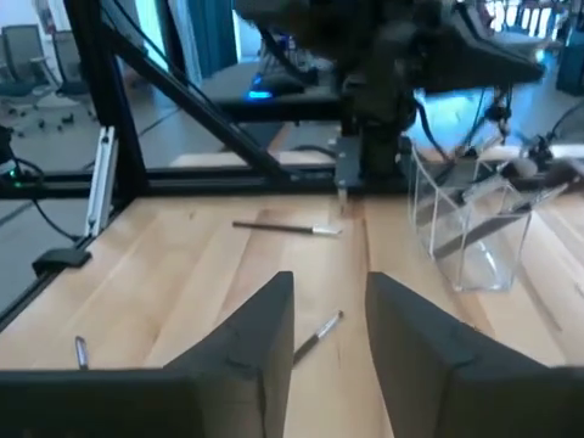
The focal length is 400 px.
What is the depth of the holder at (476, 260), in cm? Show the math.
True size ≈ 12.3 cm
Edges: (409, 212), (523, 238)
Apparent size = √((523 - 409)² + (238 - 212)²) = 117 px
Distance from the camera = focal length · true size / apparent size = 400 · 12.3 / 117 = 42.1 cm
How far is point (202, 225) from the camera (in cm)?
49.5
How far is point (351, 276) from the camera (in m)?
0.39
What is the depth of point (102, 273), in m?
0.42
